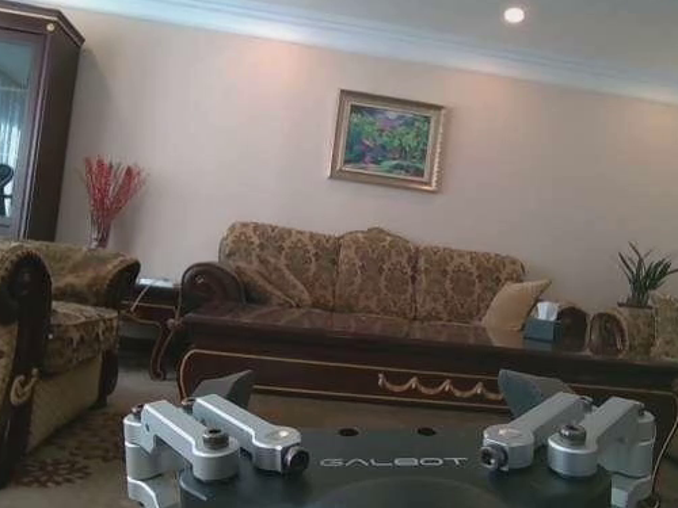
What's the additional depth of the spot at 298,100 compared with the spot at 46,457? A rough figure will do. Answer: 2.2 metres.
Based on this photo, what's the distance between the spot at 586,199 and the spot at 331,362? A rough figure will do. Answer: That's roughly 3.2 metres.
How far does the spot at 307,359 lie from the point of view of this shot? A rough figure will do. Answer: The camera is 1.7 metres from the spot at 307,359.
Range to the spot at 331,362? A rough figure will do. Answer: 1.7 metres or so.
